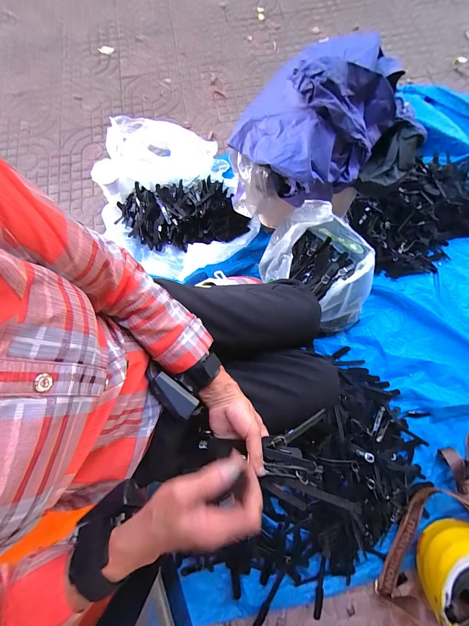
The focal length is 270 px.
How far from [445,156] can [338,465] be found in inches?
44.67

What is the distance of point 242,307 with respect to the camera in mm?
448

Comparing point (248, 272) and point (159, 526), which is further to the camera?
point (248, 272)

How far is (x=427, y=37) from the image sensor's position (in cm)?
119.9

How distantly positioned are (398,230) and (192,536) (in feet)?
3.15

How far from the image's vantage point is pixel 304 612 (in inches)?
24.90

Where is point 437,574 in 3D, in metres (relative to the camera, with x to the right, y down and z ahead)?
(0.410, 0.528, 0.548)

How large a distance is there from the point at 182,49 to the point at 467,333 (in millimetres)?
1696

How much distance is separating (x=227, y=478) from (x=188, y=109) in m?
1.32

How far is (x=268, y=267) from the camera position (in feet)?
2.46

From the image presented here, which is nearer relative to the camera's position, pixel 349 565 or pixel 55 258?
pixel 55 258

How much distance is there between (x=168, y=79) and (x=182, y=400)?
136.0 centimetres

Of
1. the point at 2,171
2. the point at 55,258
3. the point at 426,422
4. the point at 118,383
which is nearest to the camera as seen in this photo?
the point at 2,171

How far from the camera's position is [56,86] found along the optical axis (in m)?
1.19

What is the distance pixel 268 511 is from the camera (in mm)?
696

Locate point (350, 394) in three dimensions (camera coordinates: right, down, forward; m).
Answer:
(0.318, 0.224, 0.744)

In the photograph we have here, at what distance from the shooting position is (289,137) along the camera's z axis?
0.56m

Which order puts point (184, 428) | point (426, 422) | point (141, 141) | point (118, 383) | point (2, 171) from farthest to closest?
point (141, 141)
point (426, 422)
point (184, 428)
point (118, 383)
point (2, 171)

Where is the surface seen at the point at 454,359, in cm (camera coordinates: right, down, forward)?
(63.8, 13.5, 78.6)

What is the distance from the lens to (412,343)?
808 millimetres

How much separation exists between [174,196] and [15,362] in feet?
2.62

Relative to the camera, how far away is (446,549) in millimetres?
559

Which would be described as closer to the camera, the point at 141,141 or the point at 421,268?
the point at 421,268
